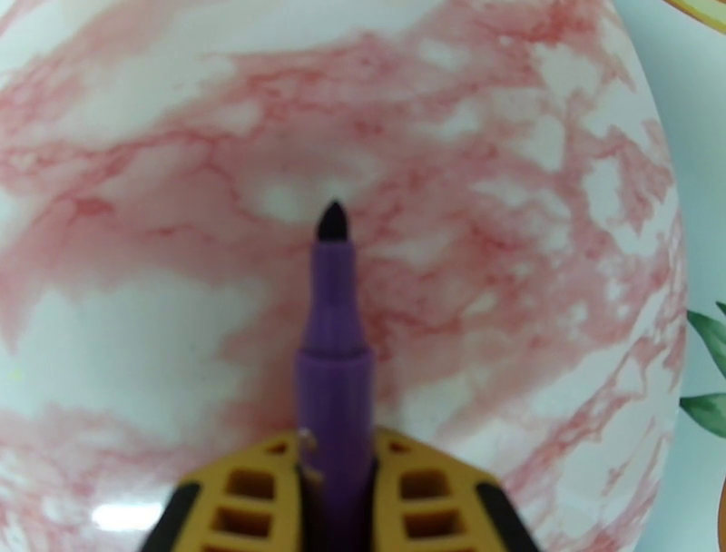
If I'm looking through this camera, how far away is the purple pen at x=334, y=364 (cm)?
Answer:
6.3cm
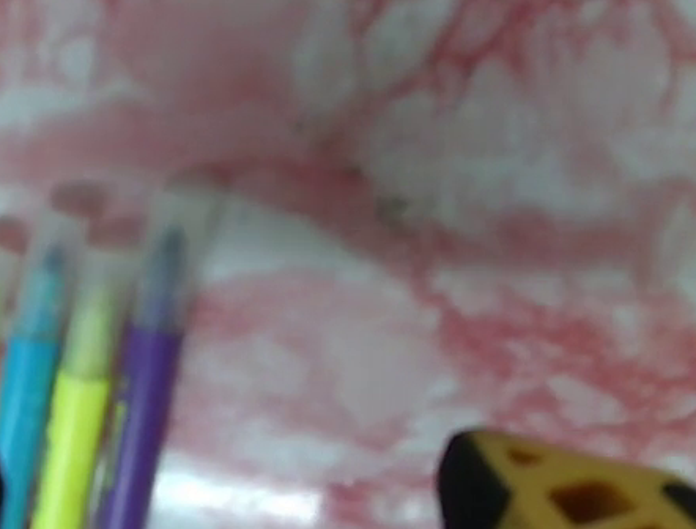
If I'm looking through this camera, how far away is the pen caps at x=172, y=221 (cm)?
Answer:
17.3cm
